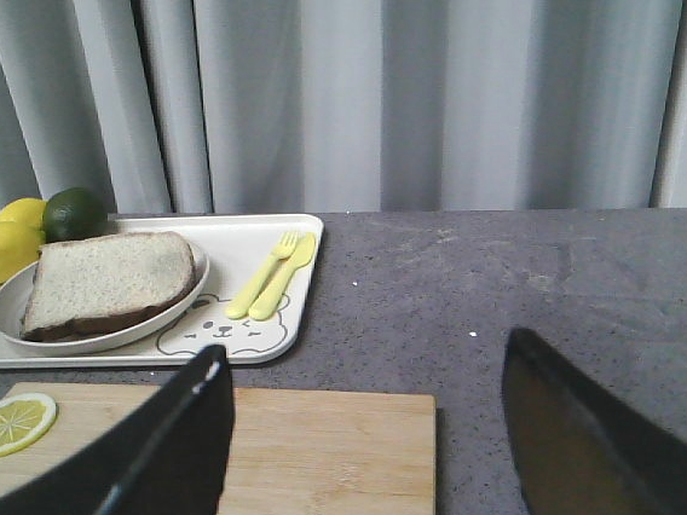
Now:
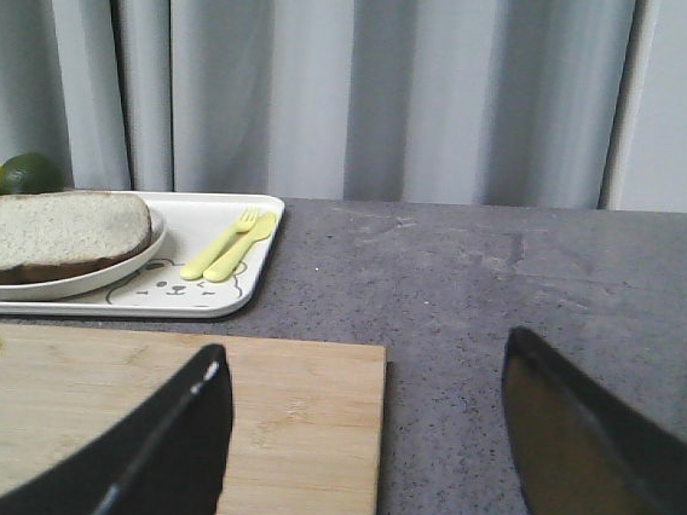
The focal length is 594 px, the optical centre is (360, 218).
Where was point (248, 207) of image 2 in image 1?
[287, 228]
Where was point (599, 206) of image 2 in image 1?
[650, 201]
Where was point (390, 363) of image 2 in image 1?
[439, 410]
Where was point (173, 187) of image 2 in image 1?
[212, 208]
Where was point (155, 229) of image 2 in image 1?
[198, 266]
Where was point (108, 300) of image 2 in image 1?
[158, 346]
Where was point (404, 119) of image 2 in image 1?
[440, 125]
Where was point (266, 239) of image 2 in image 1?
[307, 266]
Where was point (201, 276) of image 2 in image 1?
[246, 314]
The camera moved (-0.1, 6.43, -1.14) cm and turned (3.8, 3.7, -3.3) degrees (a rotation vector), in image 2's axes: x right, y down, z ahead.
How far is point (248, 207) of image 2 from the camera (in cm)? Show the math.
Match in image 1: (287, 228)
Lens distortion: small
Without the rotation = (287, 228) rotated by (-3.8, -3.7, 3.3) degrees = (246, 262)
Parallax in y = 262 - 207 = 55 px
Pixels from centre = 262 - 218 = 44 px
Depth = (focal length * move down - pixels from centre * move ahead) / parallax = (594 * 6.43 - 44 * (-1.14)) / 55 = (3819.42 - (-50.16)) / 55 = 3869.58 / 55 = 70.4 cm
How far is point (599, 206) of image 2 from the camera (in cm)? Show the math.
Match in image 1: (650, 201)
Lens distortion: small
Without the rotation = (650, 201) rotated by (-3.8, -3.7, 3.3) degrees = (604, 256)
Parallax in y = 256 - 206 = 50 px
Pixels from centre = 256 - 218 = 38 px
Depth = (focal length * move down - pixels from centre * move ahead) / parallax = (594 * 6.43 - 38 * (-1.14)) / 50 = (3819.42 - (-43.32)) / 50 = 3862.74 / 50 = 77.3 cm
